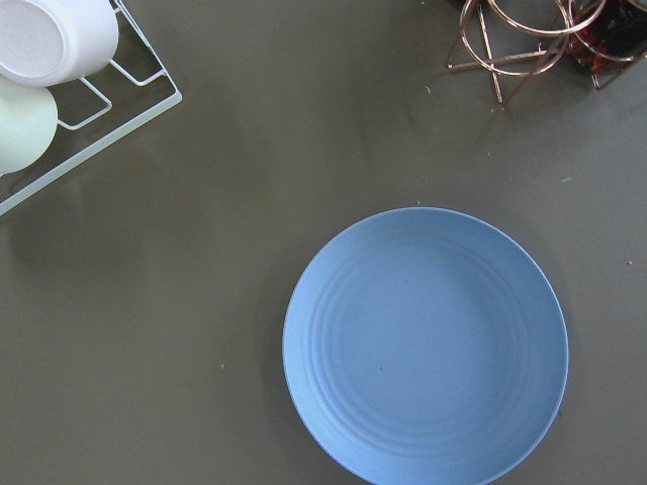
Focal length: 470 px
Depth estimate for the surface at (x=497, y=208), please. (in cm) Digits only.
41.1

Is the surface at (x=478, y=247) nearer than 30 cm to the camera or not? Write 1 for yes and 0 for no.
0

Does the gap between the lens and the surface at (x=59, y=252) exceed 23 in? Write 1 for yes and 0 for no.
0

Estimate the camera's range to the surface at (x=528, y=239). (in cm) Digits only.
40.8

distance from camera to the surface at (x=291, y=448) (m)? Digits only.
0.390

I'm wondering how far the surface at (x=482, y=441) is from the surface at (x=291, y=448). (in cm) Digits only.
15.6

